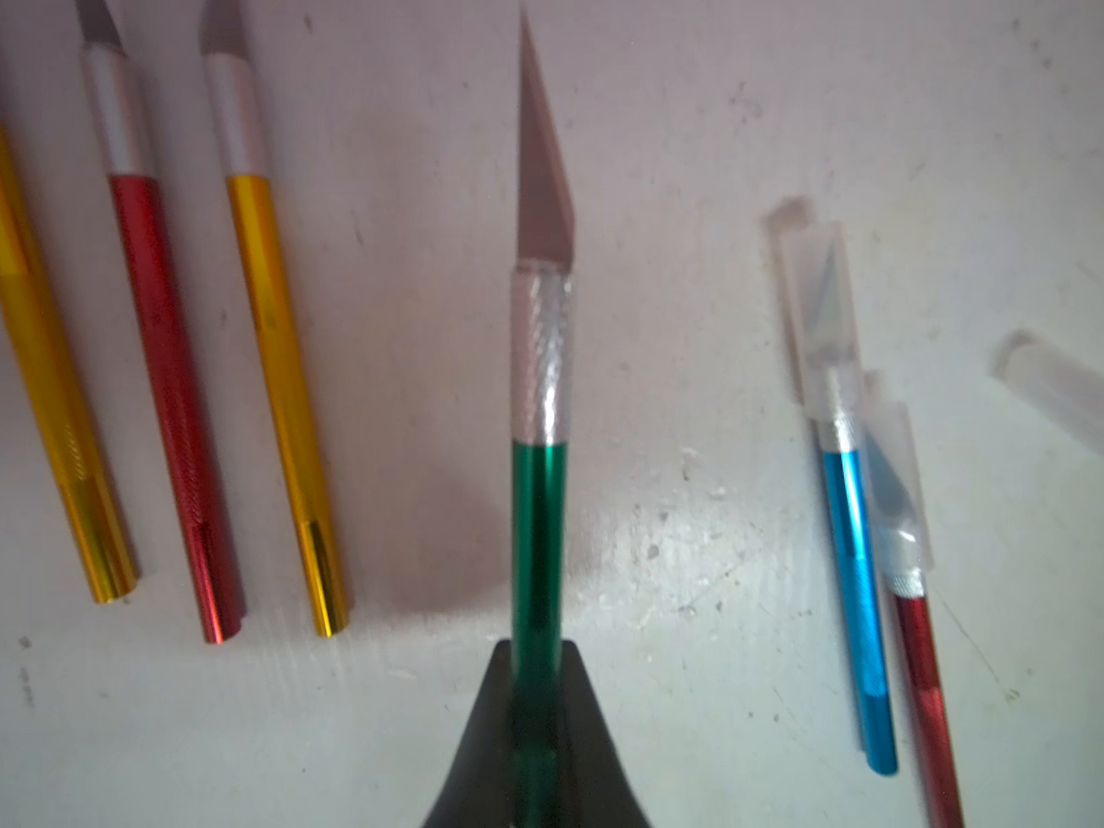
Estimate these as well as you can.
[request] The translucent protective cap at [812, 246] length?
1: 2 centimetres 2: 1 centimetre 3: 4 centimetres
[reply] 3
